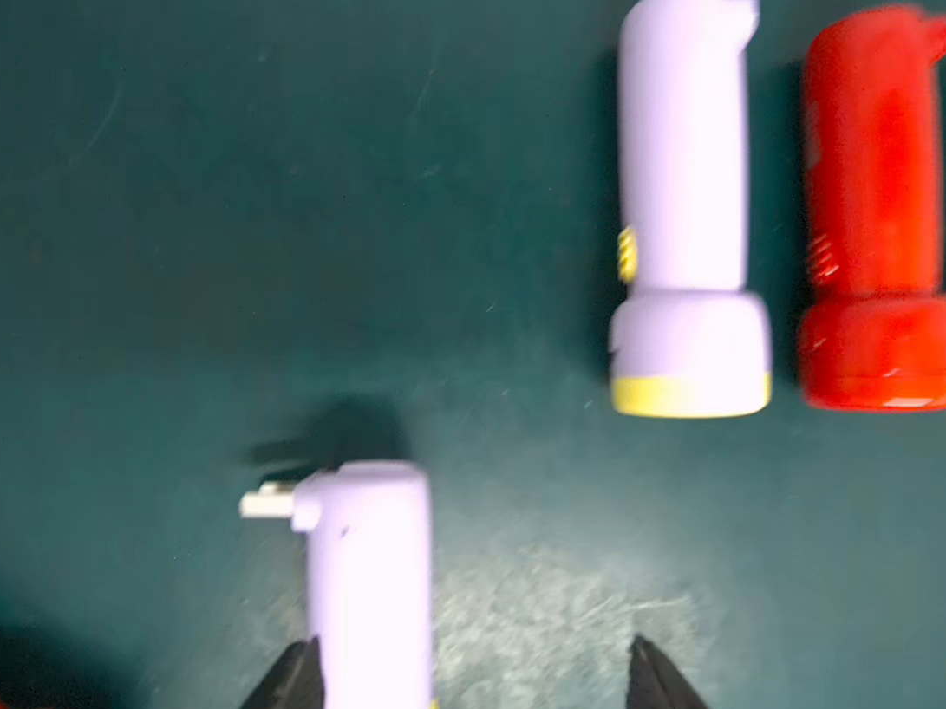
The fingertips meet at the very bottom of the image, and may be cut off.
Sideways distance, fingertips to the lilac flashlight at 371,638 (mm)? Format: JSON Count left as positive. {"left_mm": 29}
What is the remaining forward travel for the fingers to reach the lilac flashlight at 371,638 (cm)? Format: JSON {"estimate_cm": 4.6}
